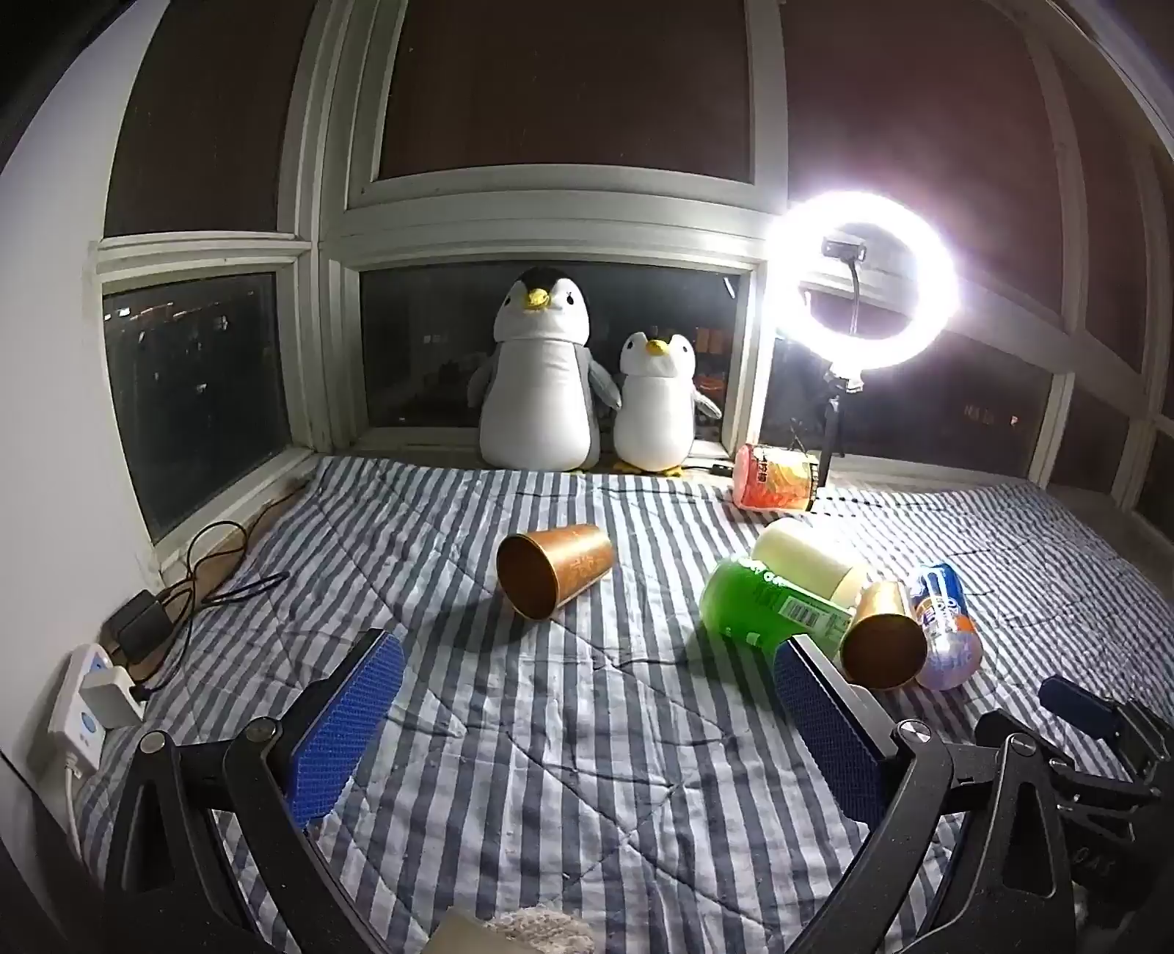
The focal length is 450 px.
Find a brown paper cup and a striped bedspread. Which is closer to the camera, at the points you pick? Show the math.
Brown paper cup: pixel (564, 568), depth ≈ 35.0 cm
Striped bedspread: pixel (605, 763), depth ≈ 24.8 cm
Comparison: 24.8 < 35.0
Closer: striped bedspread
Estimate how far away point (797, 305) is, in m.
0.535
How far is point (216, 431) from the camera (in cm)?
48.0
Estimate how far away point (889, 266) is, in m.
0.534
